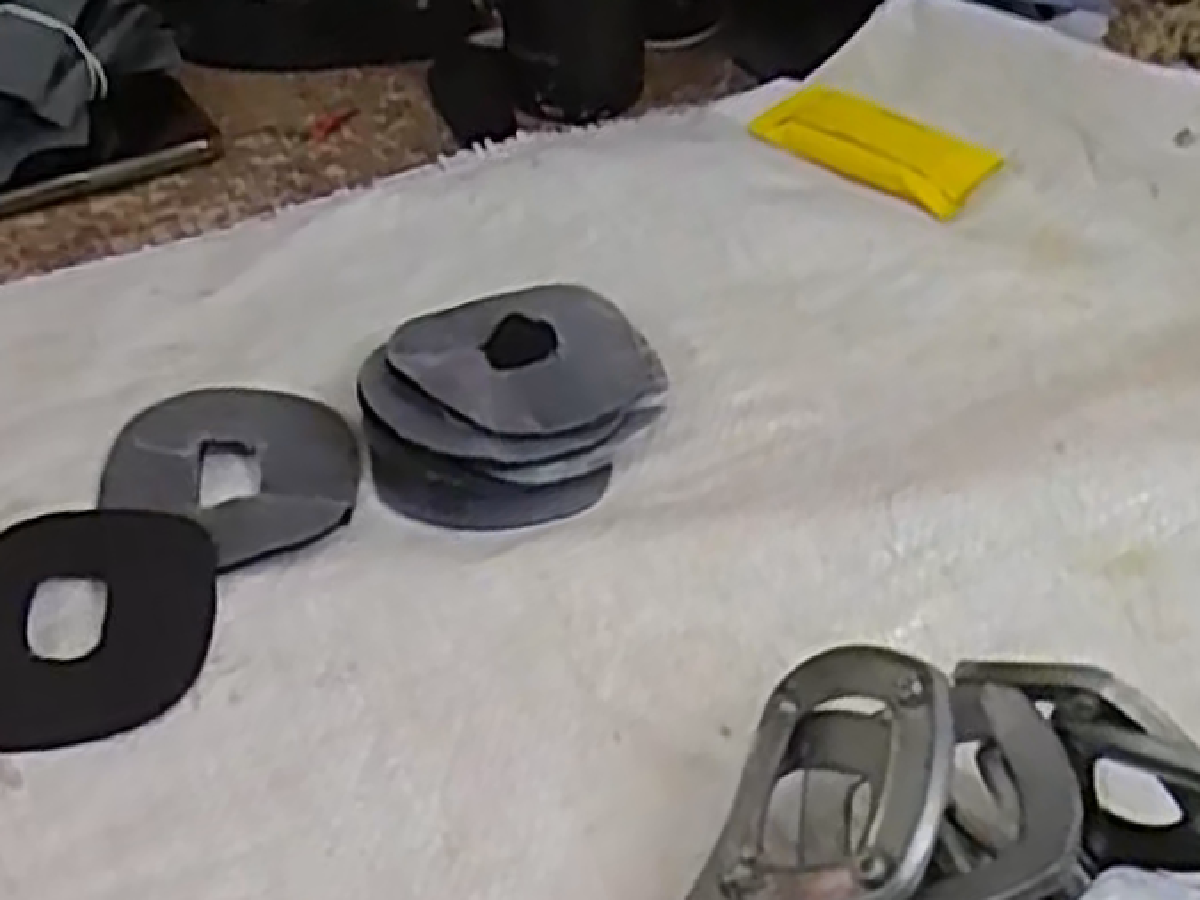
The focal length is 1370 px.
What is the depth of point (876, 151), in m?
0.58
